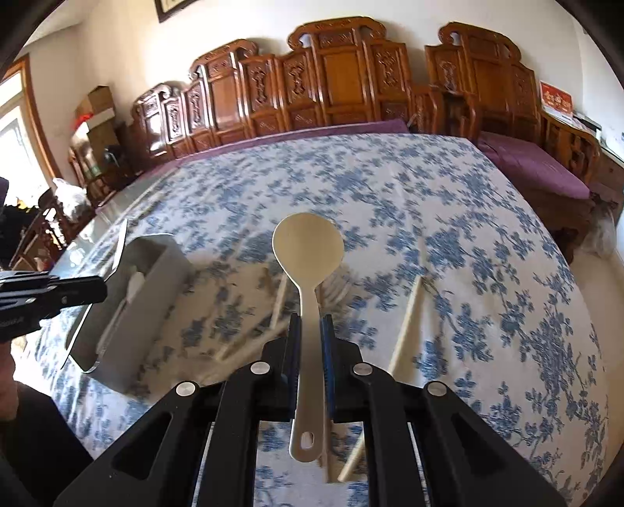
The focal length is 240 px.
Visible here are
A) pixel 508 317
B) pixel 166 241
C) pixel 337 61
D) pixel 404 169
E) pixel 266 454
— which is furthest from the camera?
pixel 337 61

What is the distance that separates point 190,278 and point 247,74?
1.355 m

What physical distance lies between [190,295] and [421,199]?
1.121ft

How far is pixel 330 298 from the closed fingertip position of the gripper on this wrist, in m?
0.102

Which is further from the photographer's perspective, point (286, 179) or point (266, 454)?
point (286, 179)

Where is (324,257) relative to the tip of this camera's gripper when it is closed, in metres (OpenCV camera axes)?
(0.009, -0.040, 0.045)

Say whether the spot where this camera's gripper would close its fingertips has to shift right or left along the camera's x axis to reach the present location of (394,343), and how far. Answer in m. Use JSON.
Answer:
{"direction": "right", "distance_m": 0.068}

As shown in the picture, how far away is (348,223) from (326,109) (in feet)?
3.543

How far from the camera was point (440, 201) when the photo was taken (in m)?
0.309

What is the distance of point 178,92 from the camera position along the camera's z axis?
1.161 meters

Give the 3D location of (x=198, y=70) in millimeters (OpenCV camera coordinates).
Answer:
(-724, -1240, 1045)

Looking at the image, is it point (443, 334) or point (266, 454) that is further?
point (443, 334)

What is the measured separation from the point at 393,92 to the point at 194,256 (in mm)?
1205

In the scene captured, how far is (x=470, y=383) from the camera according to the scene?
0.462ft

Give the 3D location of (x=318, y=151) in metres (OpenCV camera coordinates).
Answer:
(0.018, -0.264, 0.526)

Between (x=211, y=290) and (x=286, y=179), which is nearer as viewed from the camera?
(x=211, y=290)

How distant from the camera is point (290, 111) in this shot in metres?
1.125

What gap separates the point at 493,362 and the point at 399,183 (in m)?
0.304

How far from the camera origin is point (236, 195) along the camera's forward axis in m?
0.430

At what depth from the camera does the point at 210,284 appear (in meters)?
0.273

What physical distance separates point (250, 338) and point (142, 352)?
136 millimetres

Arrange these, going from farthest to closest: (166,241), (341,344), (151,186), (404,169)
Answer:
(151,186), (404,169), (166,241), (341,344)

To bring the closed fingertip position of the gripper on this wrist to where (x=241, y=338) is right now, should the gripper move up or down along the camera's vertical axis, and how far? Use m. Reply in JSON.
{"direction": "down", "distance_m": 0.035}

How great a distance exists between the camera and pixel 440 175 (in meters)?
0.364

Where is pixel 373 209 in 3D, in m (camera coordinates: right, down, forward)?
(0.086, -0.075, 0.319)

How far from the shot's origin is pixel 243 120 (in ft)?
3.952

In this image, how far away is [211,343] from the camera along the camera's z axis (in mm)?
214
